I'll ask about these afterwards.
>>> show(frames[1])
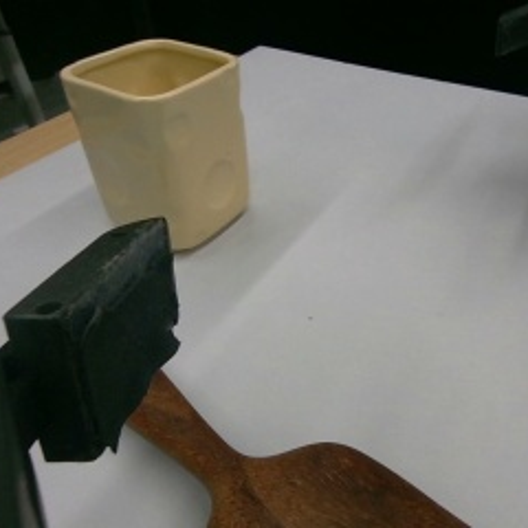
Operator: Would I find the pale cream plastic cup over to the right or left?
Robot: Left
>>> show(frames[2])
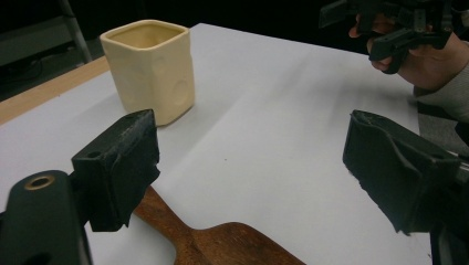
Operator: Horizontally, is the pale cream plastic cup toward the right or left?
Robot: Left
